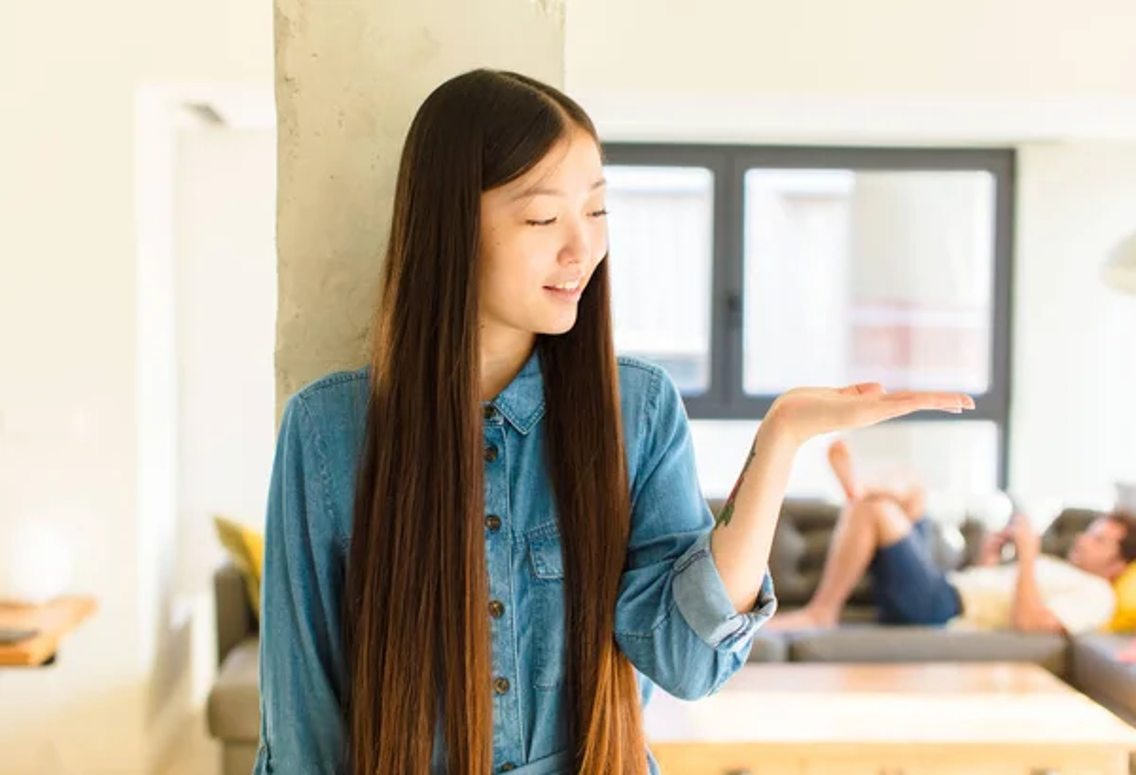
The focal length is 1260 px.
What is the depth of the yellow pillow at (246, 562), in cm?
395.3
